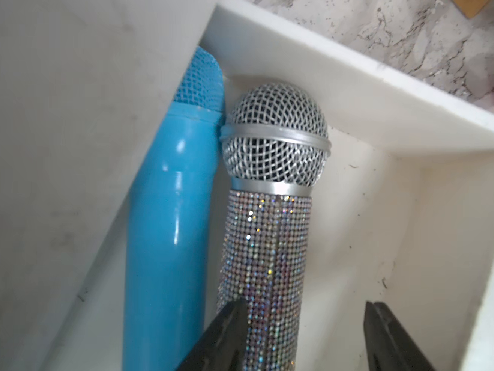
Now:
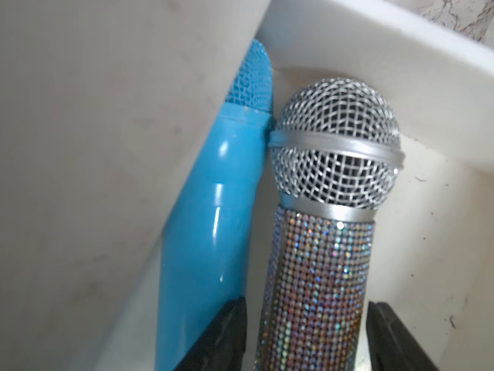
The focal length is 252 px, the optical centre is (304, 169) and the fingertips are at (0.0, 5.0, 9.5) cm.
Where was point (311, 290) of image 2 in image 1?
[259, 254]
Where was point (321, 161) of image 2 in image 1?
[264, 147]
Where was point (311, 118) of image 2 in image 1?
[254, 113]
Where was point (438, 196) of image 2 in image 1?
[368, 179]
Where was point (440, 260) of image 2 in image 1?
[375, 233]
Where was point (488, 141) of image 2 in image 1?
[398, 131]
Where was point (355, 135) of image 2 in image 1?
[290, 126]
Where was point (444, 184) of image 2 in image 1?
[373, 169]
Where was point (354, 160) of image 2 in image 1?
[290, 145]
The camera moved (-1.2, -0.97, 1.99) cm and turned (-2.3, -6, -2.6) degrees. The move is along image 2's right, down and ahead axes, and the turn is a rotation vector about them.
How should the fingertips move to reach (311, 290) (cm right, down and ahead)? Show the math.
Match in image 1: (259, 254)
Lens distortion: small
Without the rotation = (259, 254) rotated by (2.3, 6, 2.6) degrees = (283, 240)
Parallax in y = 240 - 290 = -50 px
Pixels from centre = 240 - 169 = 71 px
Depth = (focal length * move down - pixels from centre * move ahead) / parallax = (252 * (-0.97) - 71 * 1.99) / (-50) = (-244.44 - 141.29) / (-50) = -385.73 / (-50) = 7.7 cm
Right of the camera: about 0.2 cm
Down from the camera: about 3.4 cm
From the fingertips = (right, down, depth) - fingertips = (0.2, 3.4, 7.7) - (0.0, 5.0, 9.5) = (0.2, -1.6, -1.8) cm
Would closing now pinch that exact spot? no
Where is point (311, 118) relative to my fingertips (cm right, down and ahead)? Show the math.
Match in image 1: (254, 113)
Lens distortion: small
Without the rotation = (254, 113) rotated by (2.3, 6, 2.6) degrees = (283, 102)
Parallax in x = 283 - 311 = -28 px
Pixels from centre = 283 - 304 = -21 px
Depth = (focal length * move right - pixels from centre * move ahead) / parallax = (252 * (-1.2) - (-21) * 1.99) / (-28) = (-302.4 - (-41.79)) / (-28) = -260.61 / (-28) = 9.3 cm
Right of the camera = (x - centre x) * depth / focal length = (311 - 304) * 9.3 / 252 = 0.3 cm
Down from the camera = (y - centre y) * depth / focal length = (118 - 169) * 9.3 / 252 = -1.9 cm
From the fingertips = (right, down, depth) - fingertips = (0.3, -1.9, 9.3) - (0.0, 5.0, 9.5) = (0.3, -6.9, -0.2) cm
Would closing now pinch that exact spot? no
